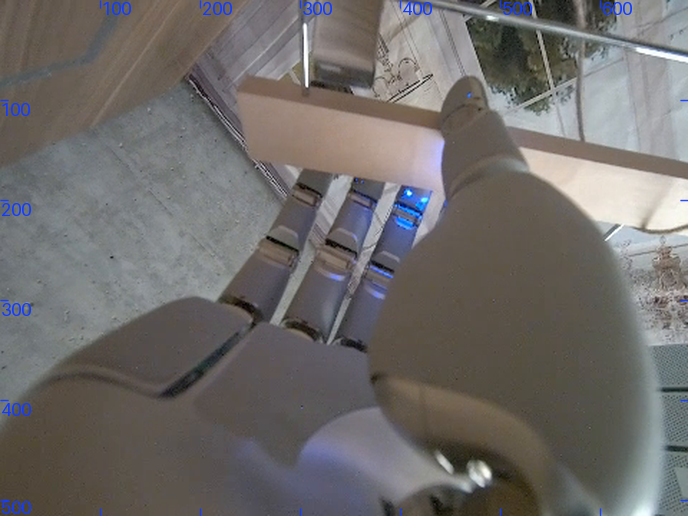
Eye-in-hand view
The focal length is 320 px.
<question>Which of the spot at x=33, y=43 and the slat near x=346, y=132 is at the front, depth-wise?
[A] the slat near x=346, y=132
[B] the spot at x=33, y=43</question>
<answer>A</answer>
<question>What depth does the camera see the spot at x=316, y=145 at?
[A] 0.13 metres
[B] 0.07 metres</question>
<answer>A</answer>
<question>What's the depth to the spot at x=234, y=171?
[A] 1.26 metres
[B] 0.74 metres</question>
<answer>B</answer>
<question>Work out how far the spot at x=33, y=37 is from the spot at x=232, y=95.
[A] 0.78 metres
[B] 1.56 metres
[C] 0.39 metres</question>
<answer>C</answer>
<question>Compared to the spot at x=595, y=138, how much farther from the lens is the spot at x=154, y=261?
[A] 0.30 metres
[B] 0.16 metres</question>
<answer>B</answer>
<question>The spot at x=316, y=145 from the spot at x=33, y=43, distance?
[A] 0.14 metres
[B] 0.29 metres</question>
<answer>B</answer>
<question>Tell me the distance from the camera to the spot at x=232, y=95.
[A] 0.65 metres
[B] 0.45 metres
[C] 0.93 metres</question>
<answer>A</answer>
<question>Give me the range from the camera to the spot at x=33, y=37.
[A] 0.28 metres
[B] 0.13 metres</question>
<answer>A</answer>
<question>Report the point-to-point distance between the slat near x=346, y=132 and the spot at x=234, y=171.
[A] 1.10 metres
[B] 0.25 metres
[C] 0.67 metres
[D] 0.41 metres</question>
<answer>C</answer>
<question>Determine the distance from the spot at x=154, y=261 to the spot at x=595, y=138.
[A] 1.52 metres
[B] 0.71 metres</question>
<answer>B</answer>
